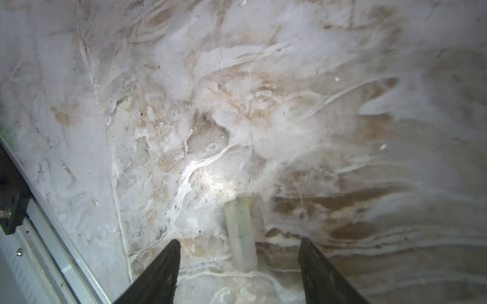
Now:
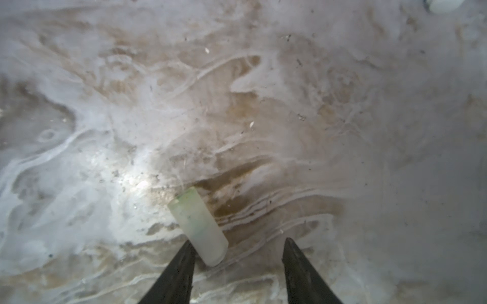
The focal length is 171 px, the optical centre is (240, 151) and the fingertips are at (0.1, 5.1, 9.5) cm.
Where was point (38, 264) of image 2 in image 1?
[192, 235]
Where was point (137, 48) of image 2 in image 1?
[277, 84]
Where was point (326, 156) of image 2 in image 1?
out of view
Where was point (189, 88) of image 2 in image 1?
[316, 113]
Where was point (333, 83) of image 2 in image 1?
out of view
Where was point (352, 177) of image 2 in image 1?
out of view
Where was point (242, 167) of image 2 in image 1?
[369, 191]
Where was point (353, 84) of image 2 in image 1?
out of view
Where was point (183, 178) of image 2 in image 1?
[303, 192]
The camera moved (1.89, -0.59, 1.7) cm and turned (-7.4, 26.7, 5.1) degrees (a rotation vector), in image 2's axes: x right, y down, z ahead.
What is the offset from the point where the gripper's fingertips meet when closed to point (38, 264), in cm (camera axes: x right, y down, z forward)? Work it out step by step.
Match in image 1: (192, 235)
Lens distortion: small
Corrected for the turn = (192, 235) rotated by (7.4, -26.7, -5.1) degrees = (101, 236)
Shift in x = 101 - 38 = 63 px
Pixels from centre = 101 - 240 = -139 px
Depth = (focal length * move right - pixels from centre * move ahead) / shift = (171 * 1.89 - (-139) * 1.7) / 63 = (323.19 - (-236.3)) / 63 = 559.49 / 63 = 8.9 cm
Right of the camera: about -10.5 cm
Down from the camera: about 5.5 cm
Offset = (right, down, depth) - fingertips = (-10.5, 5.5, 8.9) - (0.1, 5.1, 9.5) = (-10.6, 0.4, -0.6) cm
Between the fingers? no
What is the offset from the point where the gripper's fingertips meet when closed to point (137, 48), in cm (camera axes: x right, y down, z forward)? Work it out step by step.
Match in image 1: (277, 84)
Lens distortion: small
Corrected for the turn = (277, 84) rotated by (7.4, -26.7, -5.1) degrees = (188, 56)
Shift in x = 188 - 137 = 51 px
Pixels from centre = 188 - 240 = -52 px
Depth = (focal length * move right - pixels from centre * move ahead) / shift = (171 * 1.89 - (-52) * 1.7) / 51 = (323.19 - (-88.4)) / 51 = 411.59 / 51 = 8.1 cm
Right of the camera: about -4.9 cm
Down from the camera: about -4.5 cm
Offset = (right, down, depth) - fingertips = (-4.9, -4.5, 8.1) - (0.1, 5.1, 9.5) = (-5.0, -9.6, -1.4) cm
Between the fingers? no
